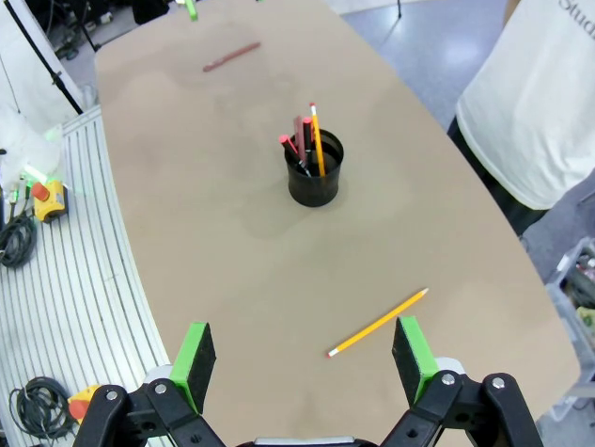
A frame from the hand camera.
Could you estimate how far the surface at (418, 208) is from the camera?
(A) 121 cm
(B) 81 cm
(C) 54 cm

C

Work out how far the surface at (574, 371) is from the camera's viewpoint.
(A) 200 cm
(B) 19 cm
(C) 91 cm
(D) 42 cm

D

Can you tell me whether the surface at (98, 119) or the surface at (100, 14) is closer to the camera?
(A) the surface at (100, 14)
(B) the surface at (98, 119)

B

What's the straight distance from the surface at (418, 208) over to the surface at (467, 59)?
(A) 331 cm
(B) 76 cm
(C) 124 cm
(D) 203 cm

D

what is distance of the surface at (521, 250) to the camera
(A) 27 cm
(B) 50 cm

B

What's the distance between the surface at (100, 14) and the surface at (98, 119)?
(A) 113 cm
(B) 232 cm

B

